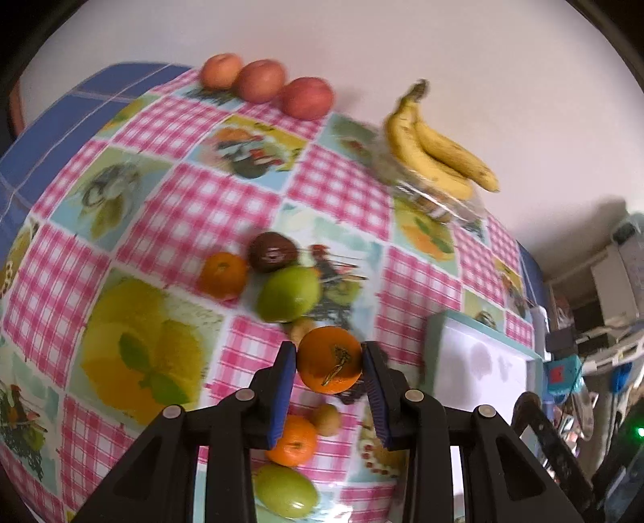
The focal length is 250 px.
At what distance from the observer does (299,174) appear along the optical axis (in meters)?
0.261

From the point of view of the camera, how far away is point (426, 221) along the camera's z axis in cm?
32.8

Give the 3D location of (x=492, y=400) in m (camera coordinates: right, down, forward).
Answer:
(0.233, 0.164, 0.258)

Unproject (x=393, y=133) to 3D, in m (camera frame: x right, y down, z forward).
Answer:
(0.081, -0.182, 0.253)

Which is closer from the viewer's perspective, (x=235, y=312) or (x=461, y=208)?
(x=235, y=312)

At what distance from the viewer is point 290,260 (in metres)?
0.197

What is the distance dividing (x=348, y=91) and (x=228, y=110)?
207mm

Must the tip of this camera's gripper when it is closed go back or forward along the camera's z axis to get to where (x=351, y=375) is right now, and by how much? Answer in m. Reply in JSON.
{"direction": "back", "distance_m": 0.026}

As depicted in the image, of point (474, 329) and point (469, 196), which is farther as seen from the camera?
point (469, 196)

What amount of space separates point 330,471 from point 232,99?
1.585 ft

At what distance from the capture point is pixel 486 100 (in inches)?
10.55

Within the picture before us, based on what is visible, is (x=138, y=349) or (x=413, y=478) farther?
(x=138, y=349)

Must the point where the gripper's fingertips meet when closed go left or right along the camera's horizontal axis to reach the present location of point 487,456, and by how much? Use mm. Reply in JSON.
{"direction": "right", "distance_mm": 41}

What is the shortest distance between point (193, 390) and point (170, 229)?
5.43 inches

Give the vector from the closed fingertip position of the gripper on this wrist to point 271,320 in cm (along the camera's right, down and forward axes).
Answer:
(-4.1, -0.6, 5.0)

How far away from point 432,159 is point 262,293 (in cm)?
29.4

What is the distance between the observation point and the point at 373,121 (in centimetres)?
37.6

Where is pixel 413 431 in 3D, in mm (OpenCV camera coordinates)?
(25, 43, 59)

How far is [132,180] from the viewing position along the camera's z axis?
0.596 ft

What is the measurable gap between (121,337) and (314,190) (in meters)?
0.238

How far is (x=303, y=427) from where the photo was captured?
0.148 metres

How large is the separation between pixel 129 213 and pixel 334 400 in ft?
0.838

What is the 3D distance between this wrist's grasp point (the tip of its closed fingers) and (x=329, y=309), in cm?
9.0

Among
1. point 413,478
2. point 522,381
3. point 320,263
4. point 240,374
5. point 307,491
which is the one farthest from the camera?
point 522,381

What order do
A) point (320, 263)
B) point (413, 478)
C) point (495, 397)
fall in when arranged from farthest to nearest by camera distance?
1. point (495, 397)
2. point (320, 263)
3. point (413, 478)

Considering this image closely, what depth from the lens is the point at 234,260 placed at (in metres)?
0.174

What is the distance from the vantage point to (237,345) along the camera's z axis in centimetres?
17.8
